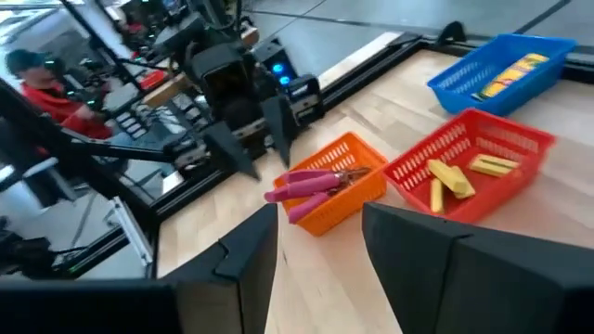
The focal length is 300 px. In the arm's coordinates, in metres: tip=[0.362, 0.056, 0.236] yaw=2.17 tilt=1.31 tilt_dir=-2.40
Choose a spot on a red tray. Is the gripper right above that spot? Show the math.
Red tray: at (516, 172)
Going straight down, the gripper lands: below the picture
Gap right in the picture ≈ 0.138 m
Gap up in the picture ≈ 0.168 m
Picture right, in the arm's axes = (cos(yaw), sin(yaw)) = (cos(2.17), sin(2.17)) = (-0.564, 0.826)
Picture up, in the arm's axes = (-sin(yaw), cos(yaw)) = (-0.826, -0.564)
Move = gap right × picture right + gap up × picture up = 0.138 × (-0.564, 0.826) + 0.168 × (-0.826, -0.564) = (-0.217, 0.019) m
Goal = tip + move = (0.362, 0.056) + (-0.217, 0.019) = (0.145, 0.075) m
Length of the move = √((-0.217)² + 0.019²) = 0.218 m
Lined up (within 0.02 m)? 0.218 ≥ 0.02, so no
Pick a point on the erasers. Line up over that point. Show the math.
Erasers: at (453, 176)
Going straight down, the gripper lands: below the picture
Gap right in the picture ≈ 0.086 m
Gap up in the picture ≈ 0.205 m
Picture right, in the arm's axes = (cos(yaw), sin(yaw)) = (cos(2.17), sin(2.17)) = (-0.564, 0.826)
Picture up, in the arm's axes = (-sin(yaw), cos(yaw)) = (-0.826, -0.564)
Move = gap right × picture right + gap up × picture up = 0.086 × (-0.564, 0.826) + 0.205 × (-0.826, -0.564) = (-0.218, -0.045) m
Goal = tip + move = (0.362, 0.056) + (-0.218, -0.045) = (0.144, 0.011) m
Length of the move = √((-0.218)² + (-0.045)²) = 0.223 m
Already lined up (within 0.02 m)? 0.223 ≥ 0.02, so no
